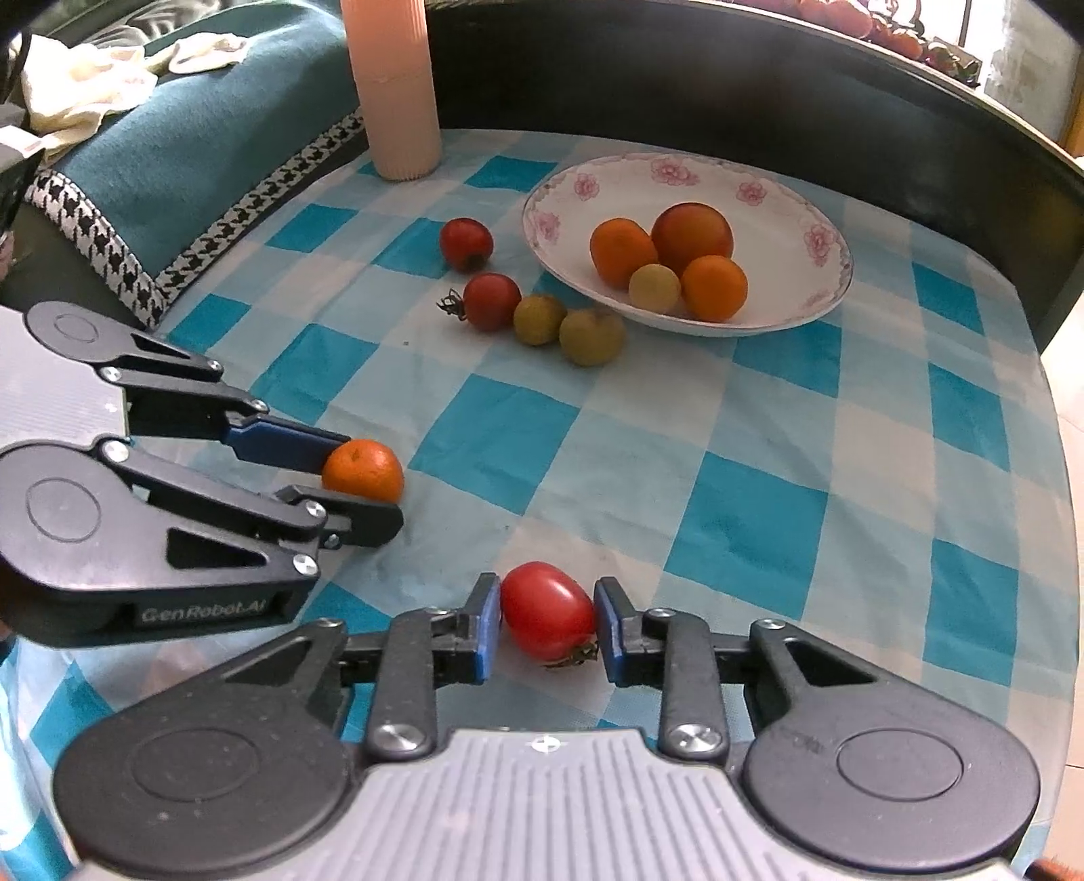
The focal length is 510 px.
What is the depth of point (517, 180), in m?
0.338
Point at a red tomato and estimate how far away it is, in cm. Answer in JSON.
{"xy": [547, 610], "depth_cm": 13.1}
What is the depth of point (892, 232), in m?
0.283
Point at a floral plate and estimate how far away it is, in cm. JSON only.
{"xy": [792, 255], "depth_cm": 25.4}
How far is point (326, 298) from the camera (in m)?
0.271
